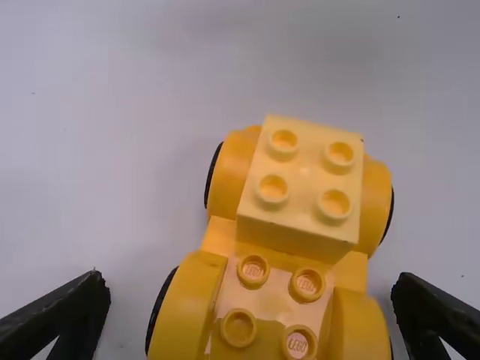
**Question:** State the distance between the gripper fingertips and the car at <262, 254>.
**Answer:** Measured from the fingertips, the car at <262, 254> is 16 mm away.

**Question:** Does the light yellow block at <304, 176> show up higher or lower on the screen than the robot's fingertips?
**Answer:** In the photo, the light yellow block at <304, 176> appears higher than the robot's fingertips.

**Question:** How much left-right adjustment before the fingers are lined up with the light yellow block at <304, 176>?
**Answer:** In the left-right direction, the light yellow block at <304, 176> is displaced from the claw by 15 mm right.

